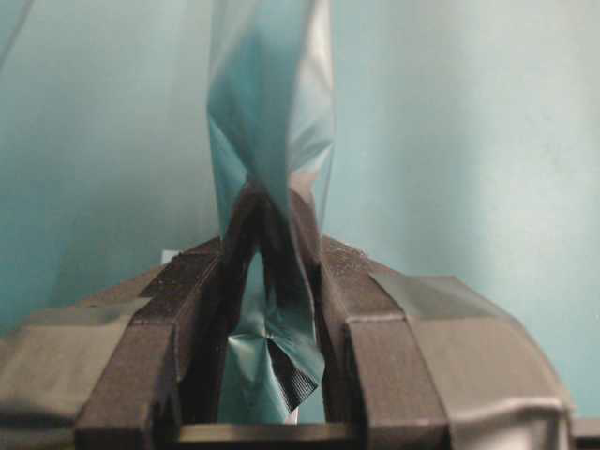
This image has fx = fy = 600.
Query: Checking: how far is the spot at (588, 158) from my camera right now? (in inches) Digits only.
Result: 6.1
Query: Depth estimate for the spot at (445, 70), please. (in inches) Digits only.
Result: 6.6
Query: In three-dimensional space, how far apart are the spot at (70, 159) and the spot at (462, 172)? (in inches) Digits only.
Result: 3.8
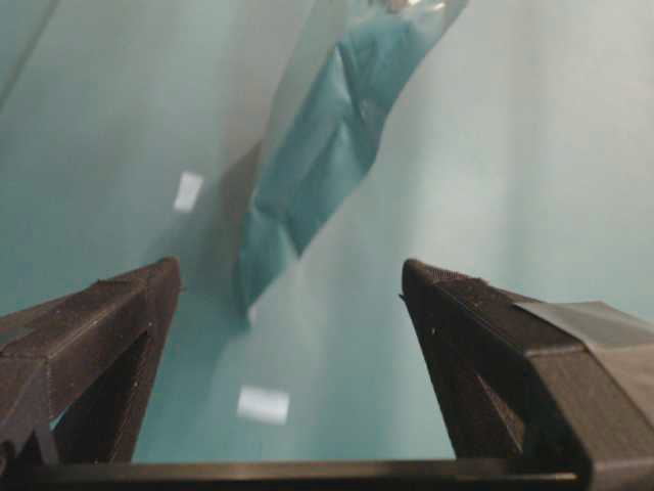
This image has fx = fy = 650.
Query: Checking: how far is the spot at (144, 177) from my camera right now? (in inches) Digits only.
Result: 8.6
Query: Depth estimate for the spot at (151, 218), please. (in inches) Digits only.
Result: 8.3
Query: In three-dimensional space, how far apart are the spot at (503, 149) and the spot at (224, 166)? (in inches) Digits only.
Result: 4.6
